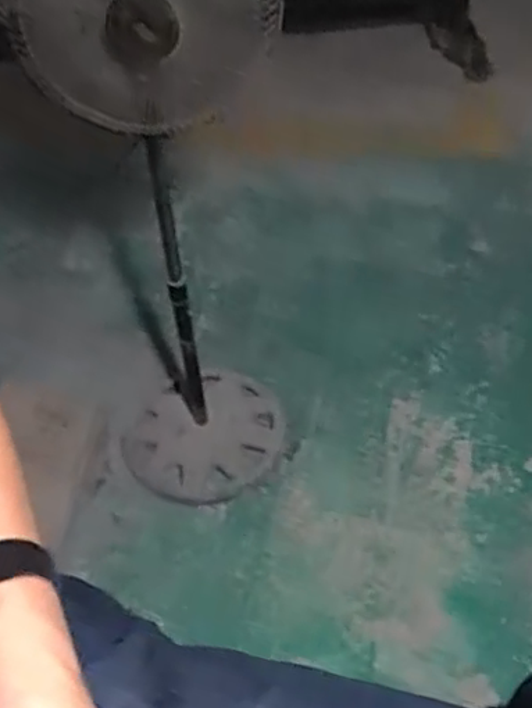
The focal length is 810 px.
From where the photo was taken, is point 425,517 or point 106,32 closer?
point 106,32

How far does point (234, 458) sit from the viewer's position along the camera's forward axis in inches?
58.08

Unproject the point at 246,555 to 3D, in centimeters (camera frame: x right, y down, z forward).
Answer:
(-3.2, 34.3, 134.2)

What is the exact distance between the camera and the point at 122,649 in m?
0.44

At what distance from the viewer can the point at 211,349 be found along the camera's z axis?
1.62 metres

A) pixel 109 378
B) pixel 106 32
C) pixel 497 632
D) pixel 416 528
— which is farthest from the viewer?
pixel 109 378

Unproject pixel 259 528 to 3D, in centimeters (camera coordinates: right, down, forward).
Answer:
(-1.1, 30.4, 138.3)

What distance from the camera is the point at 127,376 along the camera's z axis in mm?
1643

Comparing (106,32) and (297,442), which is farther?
(297,442)

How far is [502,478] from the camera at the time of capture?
1395mm

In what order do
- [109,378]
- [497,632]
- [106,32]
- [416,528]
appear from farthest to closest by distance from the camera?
[109,378] → [416,528] → [497,632] → [106,32]

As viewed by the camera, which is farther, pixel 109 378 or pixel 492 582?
pixel 109 378

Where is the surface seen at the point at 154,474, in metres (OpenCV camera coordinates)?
(-0.203, 0.224, 1.488)

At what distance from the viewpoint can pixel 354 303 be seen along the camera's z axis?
1.75 metres

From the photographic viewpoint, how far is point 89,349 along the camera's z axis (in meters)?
1.73

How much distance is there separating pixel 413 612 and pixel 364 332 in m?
0.63

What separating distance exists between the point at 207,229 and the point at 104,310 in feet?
1.11

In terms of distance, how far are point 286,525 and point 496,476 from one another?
382 mm

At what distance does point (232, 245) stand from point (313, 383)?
53.7 cm

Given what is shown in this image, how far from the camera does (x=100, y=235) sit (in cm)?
189.5

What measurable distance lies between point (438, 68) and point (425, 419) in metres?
1.17

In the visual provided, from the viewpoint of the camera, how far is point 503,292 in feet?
5.79

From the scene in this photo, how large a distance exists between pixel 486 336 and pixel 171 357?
650mm
